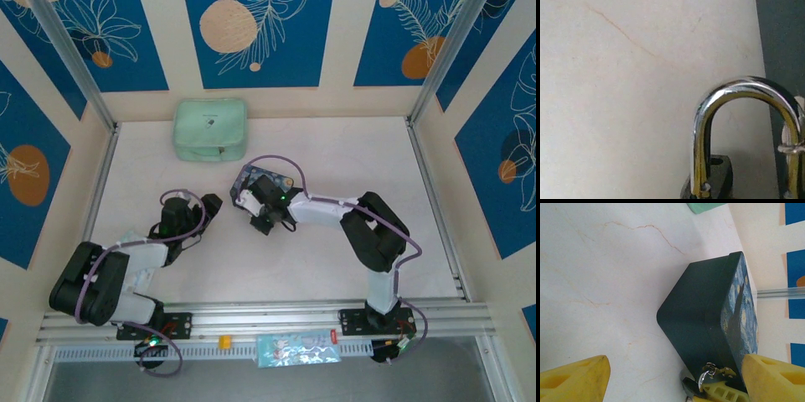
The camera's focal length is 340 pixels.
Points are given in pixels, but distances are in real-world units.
The estimated distance from the spot at pixel (663, 126) to the spot at pixel (548, 112) is four centimetres.
The distance from the camera to the spot at pixel (757, 68) comes out to twelve centimetres.
The spot at pixel (778, 77) sits ten centimetres from the camera.
Along the camera's viewing axis, the spot at pixel (663, 126) is twelve centimetres out.
